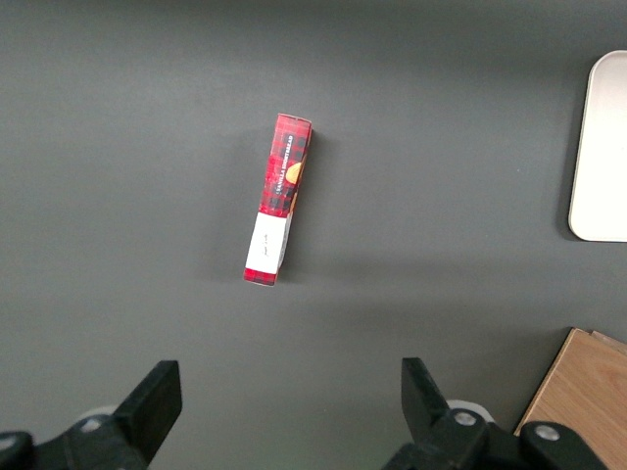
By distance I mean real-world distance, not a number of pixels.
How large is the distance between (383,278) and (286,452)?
0.33 meters

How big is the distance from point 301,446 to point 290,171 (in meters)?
0.45

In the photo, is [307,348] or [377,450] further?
[377,450]

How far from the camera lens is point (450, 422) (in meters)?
0.10

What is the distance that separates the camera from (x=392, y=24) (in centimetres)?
50.2

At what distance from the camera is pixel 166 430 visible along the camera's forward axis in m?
0.13

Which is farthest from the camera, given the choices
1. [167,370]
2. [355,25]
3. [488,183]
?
[488,183]

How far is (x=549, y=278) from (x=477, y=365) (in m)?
0.17

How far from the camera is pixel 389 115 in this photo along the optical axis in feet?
1.72

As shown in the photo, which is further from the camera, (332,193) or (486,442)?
(332,193)

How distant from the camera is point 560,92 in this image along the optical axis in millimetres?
524

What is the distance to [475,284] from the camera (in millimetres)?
572

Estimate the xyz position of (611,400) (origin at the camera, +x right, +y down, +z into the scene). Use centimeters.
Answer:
(38.3, 20.8, 49.1)

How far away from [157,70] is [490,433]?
0.56 m

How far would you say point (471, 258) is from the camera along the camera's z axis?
564 mm

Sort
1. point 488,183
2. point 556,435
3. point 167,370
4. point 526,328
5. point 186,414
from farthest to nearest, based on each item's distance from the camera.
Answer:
point 186,414, point 526,328, point 488,183, point 167,370, point 556,435

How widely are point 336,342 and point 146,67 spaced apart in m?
0.47

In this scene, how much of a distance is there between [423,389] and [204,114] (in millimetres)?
494

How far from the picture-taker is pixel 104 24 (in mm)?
497

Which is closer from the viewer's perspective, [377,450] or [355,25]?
[355,25]

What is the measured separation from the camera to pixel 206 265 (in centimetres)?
55.9

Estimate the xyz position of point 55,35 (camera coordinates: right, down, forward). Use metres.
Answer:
(-0.343, -0.269, 0.498)

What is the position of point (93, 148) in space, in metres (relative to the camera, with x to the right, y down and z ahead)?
(-0.310, -0.128, 0.525)
